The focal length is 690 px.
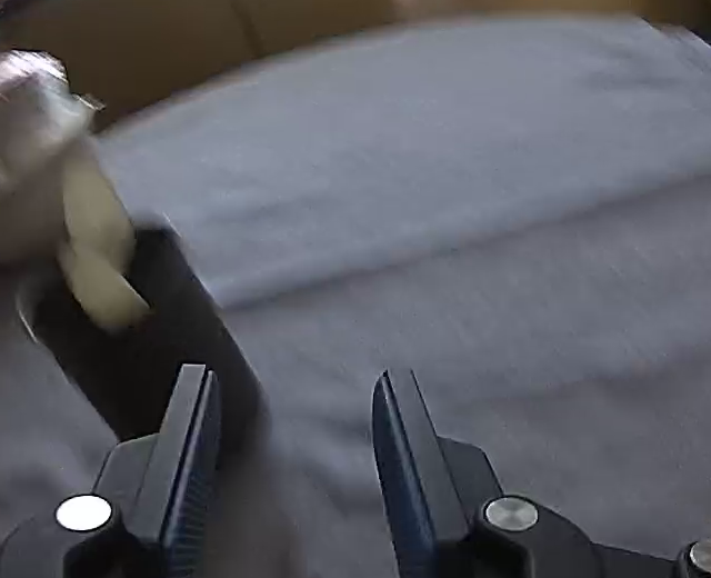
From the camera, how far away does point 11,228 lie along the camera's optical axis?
0.498m

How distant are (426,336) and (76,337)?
0.163m

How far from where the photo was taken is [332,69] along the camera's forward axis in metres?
0.646

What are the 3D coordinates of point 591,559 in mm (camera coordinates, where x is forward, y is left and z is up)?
(74, -29, -33)

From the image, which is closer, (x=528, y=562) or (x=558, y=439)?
(x=528, y=562)

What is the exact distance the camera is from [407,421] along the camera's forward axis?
104 mm

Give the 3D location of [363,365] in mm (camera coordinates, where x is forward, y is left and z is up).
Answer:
(328, -4, -37)

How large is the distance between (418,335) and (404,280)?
1.70 inches

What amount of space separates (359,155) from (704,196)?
0.251 metres

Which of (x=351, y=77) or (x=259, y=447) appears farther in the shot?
(x=351, y=77)

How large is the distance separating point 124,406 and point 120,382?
0.051 feet

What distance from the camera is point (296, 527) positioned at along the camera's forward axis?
0.880ft

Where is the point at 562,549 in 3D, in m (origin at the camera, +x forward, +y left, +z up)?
(0.076, -0.025, -0.032)

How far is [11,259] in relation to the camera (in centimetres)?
52.3

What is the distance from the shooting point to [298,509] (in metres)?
0.275

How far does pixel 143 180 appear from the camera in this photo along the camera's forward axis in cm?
58.5

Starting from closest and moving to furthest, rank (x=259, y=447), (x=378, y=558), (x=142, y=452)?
(x=142, y=452)
(x=378, y=558)
(x=259, y=447)

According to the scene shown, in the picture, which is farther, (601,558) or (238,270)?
(238,270)

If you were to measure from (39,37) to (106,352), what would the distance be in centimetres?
111.0

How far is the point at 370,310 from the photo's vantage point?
35.7 cm

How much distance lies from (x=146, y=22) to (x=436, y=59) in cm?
75.1

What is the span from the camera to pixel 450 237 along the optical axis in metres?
0.381

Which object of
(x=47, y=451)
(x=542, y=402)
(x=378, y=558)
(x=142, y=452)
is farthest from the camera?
(x=47, y=451)
